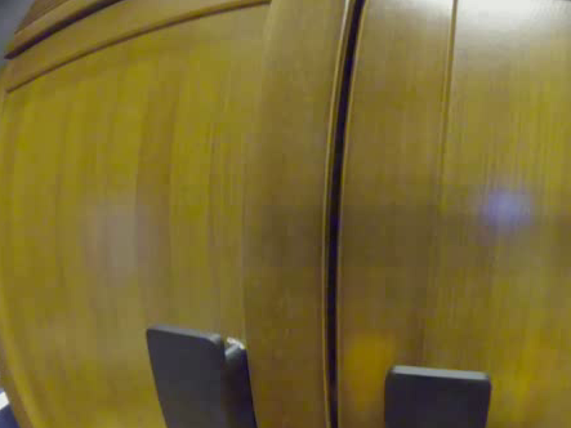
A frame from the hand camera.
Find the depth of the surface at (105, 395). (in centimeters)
19.6 centimeters
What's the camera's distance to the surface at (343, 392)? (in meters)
0.138 meters
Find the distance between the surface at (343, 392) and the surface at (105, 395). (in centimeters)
14.4 centimeters
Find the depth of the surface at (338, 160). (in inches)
5.4 inches
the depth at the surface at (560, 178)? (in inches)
4.3 inches
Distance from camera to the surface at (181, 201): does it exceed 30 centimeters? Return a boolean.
False
